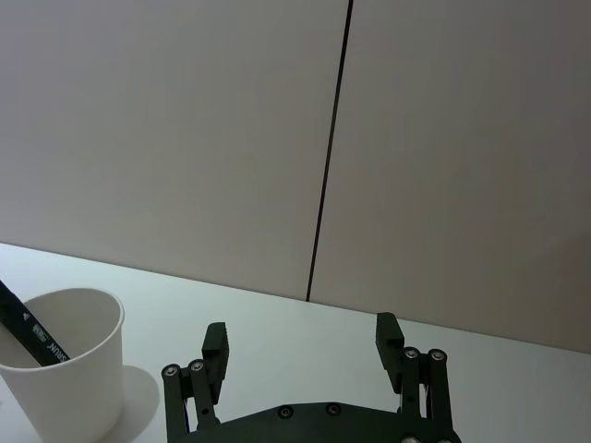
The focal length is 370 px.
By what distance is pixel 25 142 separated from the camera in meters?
0.461

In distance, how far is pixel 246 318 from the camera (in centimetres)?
45.3

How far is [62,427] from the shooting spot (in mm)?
270

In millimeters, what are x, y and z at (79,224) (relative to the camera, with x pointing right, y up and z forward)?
(-298, -4, 504)

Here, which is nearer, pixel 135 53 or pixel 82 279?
pixel 135 53

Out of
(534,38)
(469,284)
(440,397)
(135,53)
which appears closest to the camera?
(440,397)

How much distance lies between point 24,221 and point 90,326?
1.047 feet

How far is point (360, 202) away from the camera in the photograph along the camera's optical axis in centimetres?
42.1

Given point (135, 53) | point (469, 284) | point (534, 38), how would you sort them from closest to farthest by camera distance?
point (534, 38) → point (135, 53) → point (469, 284)

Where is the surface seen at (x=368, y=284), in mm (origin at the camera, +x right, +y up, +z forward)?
(97, -81, 468)

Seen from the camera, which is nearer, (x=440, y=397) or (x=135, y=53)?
(x=440, y=397)

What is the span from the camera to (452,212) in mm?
407

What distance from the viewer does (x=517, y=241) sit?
408 millimetres

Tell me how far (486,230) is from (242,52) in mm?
329

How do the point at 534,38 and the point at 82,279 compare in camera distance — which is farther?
the point at 82,279

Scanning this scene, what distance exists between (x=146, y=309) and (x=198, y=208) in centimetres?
14.1

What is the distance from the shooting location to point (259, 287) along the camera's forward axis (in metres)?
0.498

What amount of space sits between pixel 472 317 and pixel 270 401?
0.920 feet

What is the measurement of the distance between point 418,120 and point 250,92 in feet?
0.582

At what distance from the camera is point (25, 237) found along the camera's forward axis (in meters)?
0.531

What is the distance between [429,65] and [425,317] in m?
0.309

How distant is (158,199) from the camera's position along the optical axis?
46.5cm

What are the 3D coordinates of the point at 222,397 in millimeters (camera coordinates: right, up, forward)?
(-70, -173, 356)
